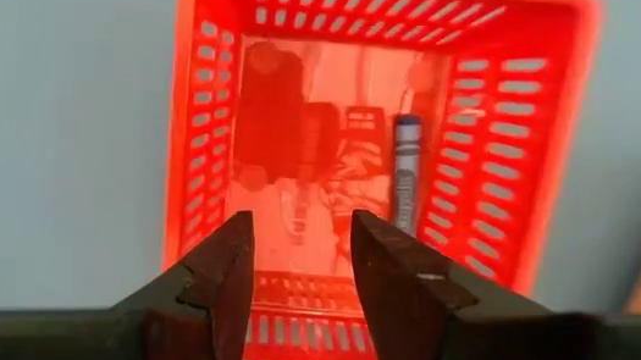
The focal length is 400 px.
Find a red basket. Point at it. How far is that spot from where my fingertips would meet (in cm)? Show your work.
Where the fingertips would meet: at (308, 232), depth: about 10.9 cm
Red basket: at (209, 90), depth: about 13.0 cm
Ahead = object depth - fingertip depth = 13.0 - 10.9 = 2.1 cm
Right of the fingertips: about -3.0 cm
Down from the fingertips: about -4.3 cm
Total distance = sqrt(ahead^2 + right^2 + down^2) = sqrt(2.1^2 + (-3.0)^2 + (-4.3)^2) = 5.6 cm
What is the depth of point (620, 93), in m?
0.166
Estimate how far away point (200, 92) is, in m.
0.123
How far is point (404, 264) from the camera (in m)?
0.078
